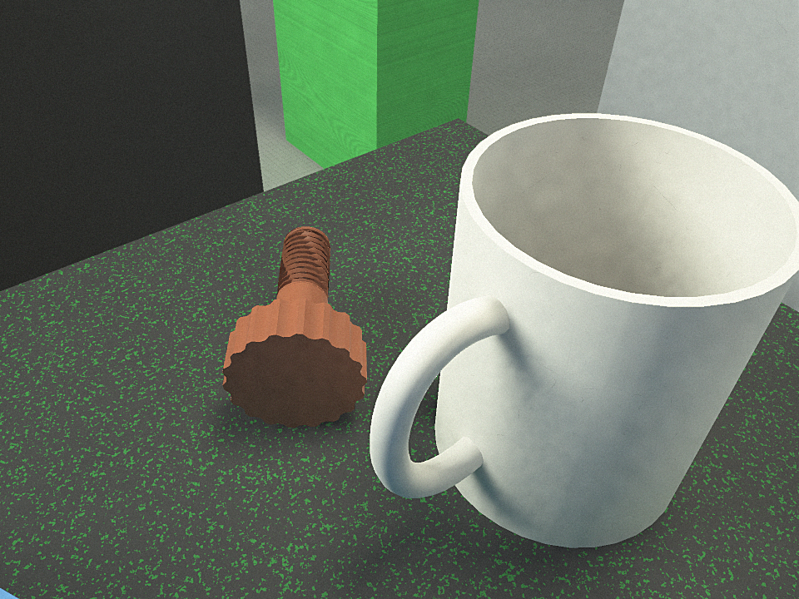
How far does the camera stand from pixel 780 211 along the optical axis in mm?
175

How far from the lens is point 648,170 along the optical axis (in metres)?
0.210

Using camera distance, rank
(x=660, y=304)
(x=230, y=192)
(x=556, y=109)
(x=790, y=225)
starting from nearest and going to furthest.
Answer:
(x=660, y=304) → (x=790, y=225) → (x=230, y=192) → (x=556, y=109)

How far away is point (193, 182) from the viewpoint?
67.6 cm

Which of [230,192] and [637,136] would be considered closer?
[637,136]

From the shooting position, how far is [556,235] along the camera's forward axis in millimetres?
232

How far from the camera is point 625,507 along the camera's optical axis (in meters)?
0.197

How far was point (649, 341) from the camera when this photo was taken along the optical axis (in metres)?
0.149

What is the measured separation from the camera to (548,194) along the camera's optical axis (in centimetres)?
22.0

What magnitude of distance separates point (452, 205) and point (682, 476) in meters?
0.185

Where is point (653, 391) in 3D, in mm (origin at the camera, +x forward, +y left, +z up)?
(160, -60, -22)

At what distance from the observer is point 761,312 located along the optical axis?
15.2 centimetres

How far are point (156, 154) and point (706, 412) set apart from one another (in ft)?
1.890

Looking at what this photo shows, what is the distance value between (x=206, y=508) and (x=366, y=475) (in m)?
0.053

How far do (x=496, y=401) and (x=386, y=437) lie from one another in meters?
0.037

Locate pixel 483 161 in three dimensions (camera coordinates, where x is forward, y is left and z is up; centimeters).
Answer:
(19.0, -2.4, 3.9)

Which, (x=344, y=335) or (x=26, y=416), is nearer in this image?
(x=344, y=335)
